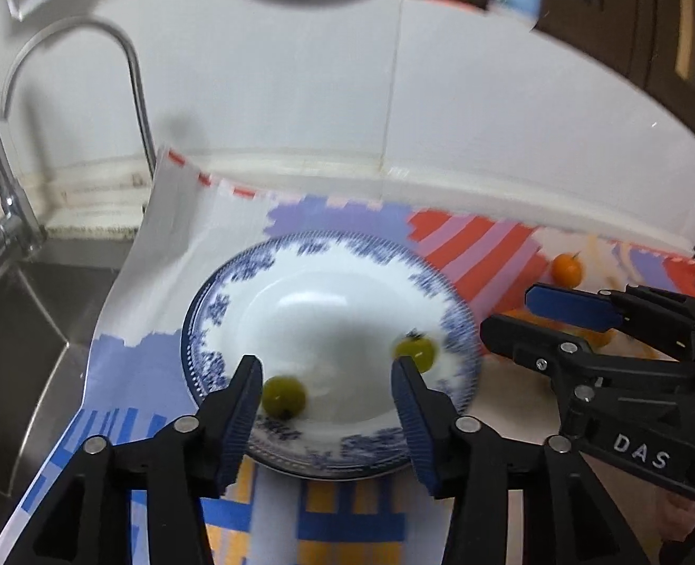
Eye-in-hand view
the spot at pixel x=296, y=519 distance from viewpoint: 14 centimeters
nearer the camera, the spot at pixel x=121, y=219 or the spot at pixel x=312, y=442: The spot at pixel x=312, y=442
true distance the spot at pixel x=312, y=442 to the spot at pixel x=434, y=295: 16 centimeters
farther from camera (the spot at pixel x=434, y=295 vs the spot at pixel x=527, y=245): The spot at pixel x=527, y=245
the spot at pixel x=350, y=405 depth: 20 centimeters
